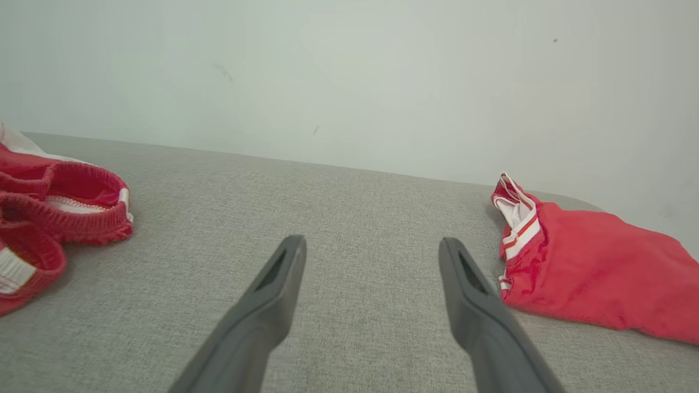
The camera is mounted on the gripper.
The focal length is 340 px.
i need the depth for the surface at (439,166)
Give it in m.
Around 0.638 m.

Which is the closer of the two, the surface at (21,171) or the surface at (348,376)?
The surface at (348,376) is nearer the lens.

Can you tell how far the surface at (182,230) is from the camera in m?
The surface at (182,230) sits about 0.279 m away.

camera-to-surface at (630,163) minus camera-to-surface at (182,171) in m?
0.206 m behind.

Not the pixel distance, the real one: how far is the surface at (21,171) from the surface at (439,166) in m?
approx 0.563 m

